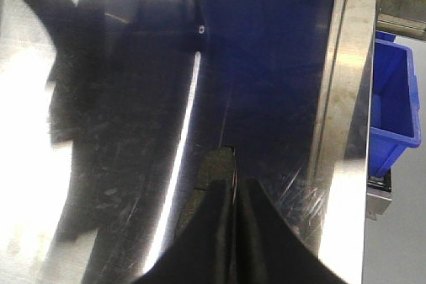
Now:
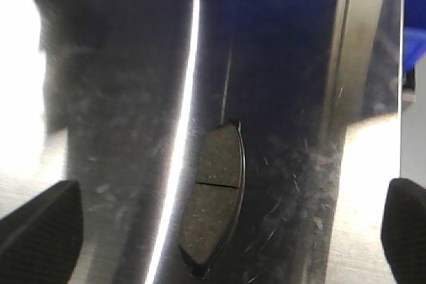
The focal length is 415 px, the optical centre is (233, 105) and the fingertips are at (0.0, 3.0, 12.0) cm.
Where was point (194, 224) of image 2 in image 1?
[190, 219]
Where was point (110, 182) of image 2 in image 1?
[118, 187]
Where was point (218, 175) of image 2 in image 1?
[214, 183]
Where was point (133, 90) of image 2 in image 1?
[145, 119]
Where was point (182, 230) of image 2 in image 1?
[178, 226]
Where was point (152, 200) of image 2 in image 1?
[153, 204]
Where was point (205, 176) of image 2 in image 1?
[203, 184]
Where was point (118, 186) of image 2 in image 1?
[124, 191]
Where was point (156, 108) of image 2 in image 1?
[164, 133]
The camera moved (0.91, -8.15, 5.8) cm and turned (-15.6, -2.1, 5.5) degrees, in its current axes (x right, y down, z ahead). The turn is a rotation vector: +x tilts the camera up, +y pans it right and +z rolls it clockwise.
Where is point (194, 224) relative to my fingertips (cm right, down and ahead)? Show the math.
Same point in image 1: (190, 219)
Lens distortion: small
Without the rotation = (190, 219) rotated by (15.6, 2.1, -5.5) degrees = (212, 106)
Disparity in y = 106 - 224 = -118 px
Pixels from centre = 106 - 105 = 1 px
Depth = (focal length × move down - pixels from centre × move ahead) / disparity = (415 × (-8.15) - 1 × 5.8) / (-118) = (-3382.25 - 5.8) / (-118) = -3388.05 / (-118) = 28.7 cm
Right of the camera = (x - centre x) × depth / focal length = (194 - 233) × 28.7 / 415 = -2.7 cm
Down from the camera = (y - centre y) × depth / focal length = (224 - 105) × 28.7 / 415 = 8.2 cm
From the fingertips = (right, down, depth) - fingertips = (-2.7, 8.2, 28.7) - (0.0, 3.0, 12.0) = (-2.7, 5.2, 16.7) cm
Between the fingers? no
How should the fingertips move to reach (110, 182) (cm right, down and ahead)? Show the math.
Same point in image 1: (118, 187)
Lens distortion: small
Without the rotation = (118, 187) rotated by (15.6, 2.1, -5.5) degrees = (139, 82)
Disparity in y = 82 - 182 = -100 px
Pixels from centre = 82 - 105 = -23 px
Depth = (focal length × move down - pixels from centre × move ahead) / disparity = (415 × (-8.15) - (-23) × 5.8) / (-100) = (-3382.25 - (-133.4)) / (-100) = -3248.85 / (-100) = 32.5 cm
Right of the camera = (x - centre x) × depth / focal length = (110 - 233) × 32.5 / 415 = -9.6 cm
Down from the camera = (y - centre y) × depth / focal length = (182 - 105) × 32.5 / 415 = 6.0 cm
From the fingertips = (right, down, depth) - fingertips = (-9.6, 6.0, 32.5) - (0.0, 3.0, 12.0) = (-9.6, 3.0, 20.5) cm
Between the fingers? no
